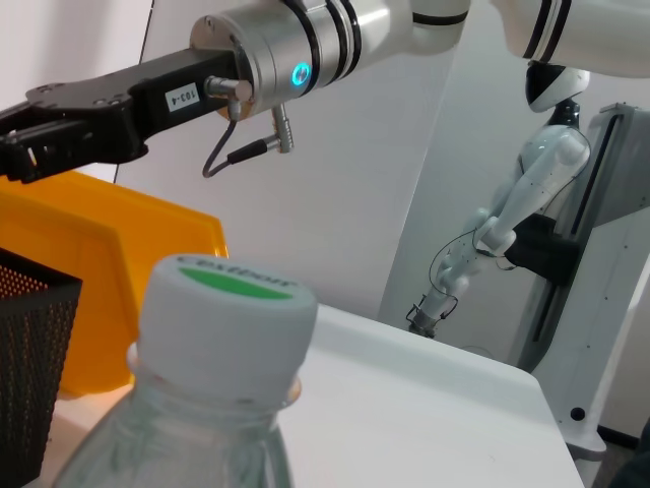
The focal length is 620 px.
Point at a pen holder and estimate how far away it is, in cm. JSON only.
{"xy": [25, 357], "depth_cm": 28.4}
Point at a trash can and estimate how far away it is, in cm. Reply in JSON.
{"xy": [132, 233], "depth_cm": 51.8}
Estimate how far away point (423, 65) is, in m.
0.791
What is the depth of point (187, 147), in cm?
83.7
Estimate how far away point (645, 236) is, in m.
1.806
